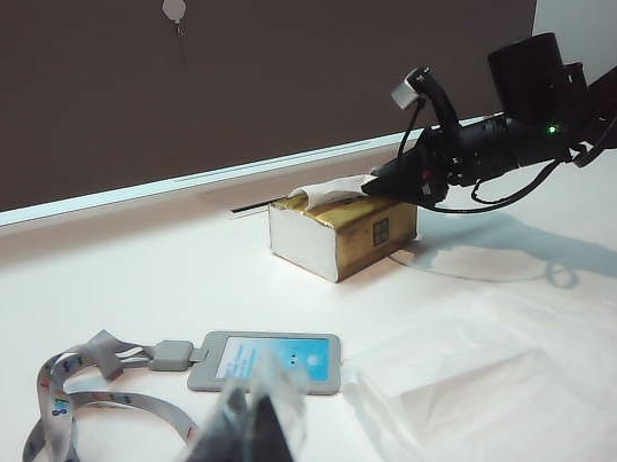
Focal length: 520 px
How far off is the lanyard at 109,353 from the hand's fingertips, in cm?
31.5
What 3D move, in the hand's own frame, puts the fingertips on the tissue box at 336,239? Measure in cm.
right: 4.1, down: 18.8, forward: 34.8
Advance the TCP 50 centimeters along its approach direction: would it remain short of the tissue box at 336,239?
nope
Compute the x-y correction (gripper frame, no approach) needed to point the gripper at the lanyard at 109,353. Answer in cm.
left: 12.9, down: 19.7
